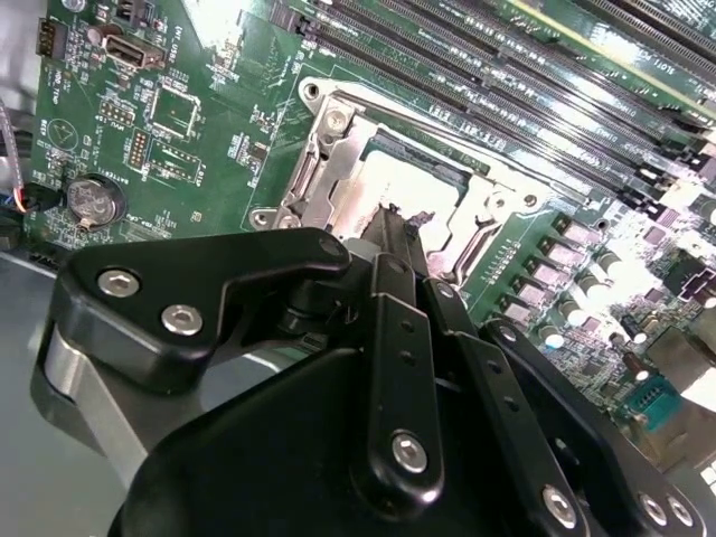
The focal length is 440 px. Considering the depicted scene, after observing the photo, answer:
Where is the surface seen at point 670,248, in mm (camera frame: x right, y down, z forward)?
(129, -7, 180)

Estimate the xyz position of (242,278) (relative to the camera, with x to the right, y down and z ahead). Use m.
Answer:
(-0.023, 0.002, 0.088)

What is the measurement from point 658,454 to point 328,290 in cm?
19.1

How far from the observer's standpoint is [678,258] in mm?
182

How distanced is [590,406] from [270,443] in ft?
0.26

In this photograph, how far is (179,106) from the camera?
6.57 inches

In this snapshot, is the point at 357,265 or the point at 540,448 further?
the point at 357,265

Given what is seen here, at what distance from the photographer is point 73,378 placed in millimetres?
73

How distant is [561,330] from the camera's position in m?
0.20

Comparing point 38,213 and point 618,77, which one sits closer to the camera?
point 618,77

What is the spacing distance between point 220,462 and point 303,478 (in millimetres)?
11

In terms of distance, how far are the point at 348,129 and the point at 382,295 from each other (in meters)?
0.09

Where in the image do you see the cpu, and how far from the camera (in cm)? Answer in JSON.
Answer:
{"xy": [397, 179], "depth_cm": 16.7}

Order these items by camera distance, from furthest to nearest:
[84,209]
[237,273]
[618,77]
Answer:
1. [84,209]
2. [618,77]
3. [237,273]

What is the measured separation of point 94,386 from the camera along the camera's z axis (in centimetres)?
7.0

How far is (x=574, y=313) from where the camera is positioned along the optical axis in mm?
187

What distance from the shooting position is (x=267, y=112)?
16.6cm

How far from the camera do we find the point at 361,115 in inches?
6.25
